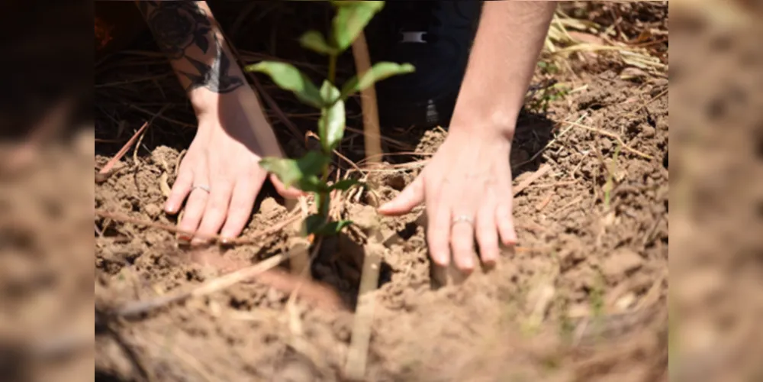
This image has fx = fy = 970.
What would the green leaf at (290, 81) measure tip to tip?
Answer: around 9.3 centimetres
